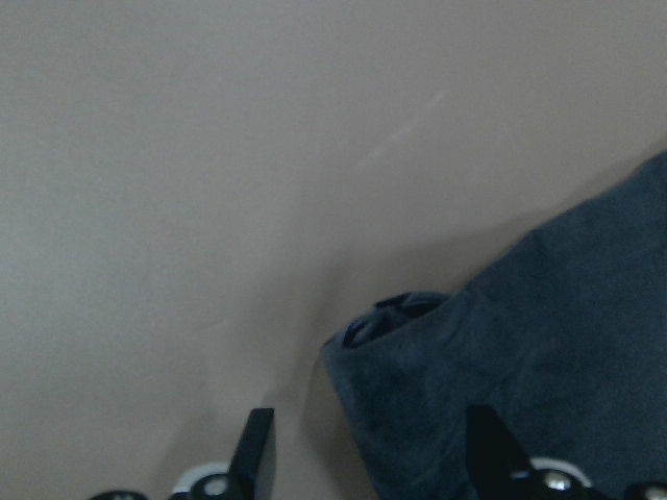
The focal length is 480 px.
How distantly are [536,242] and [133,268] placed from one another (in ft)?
0.529

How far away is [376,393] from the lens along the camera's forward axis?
0.180 m

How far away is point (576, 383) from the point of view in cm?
19.8

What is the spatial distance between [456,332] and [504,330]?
2.2 centimetres

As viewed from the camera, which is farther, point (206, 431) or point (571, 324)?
point (571, 324)

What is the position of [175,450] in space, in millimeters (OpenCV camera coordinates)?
(-58, 72, 177)

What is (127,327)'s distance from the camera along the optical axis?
0.578 feet

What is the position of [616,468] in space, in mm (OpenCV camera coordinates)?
(113, 86, 193)

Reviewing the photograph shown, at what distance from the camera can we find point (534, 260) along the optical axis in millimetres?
205

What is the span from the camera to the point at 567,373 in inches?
7.79

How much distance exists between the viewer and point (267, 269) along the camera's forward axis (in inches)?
7.35

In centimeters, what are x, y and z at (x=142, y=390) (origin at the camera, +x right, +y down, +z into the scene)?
(-7.0, 5.0, 17.6)

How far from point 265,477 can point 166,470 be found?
0.225ft

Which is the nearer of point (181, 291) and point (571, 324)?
point (181, 291)

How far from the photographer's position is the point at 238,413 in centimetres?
18.3

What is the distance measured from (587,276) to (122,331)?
188mm

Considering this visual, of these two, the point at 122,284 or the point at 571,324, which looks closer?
the point at 122,284

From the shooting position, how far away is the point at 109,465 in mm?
172

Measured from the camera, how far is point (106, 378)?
0.174 meters

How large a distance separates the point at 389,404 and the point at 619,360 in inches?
3.95

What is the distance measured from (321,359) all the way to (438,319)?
0.049 metres
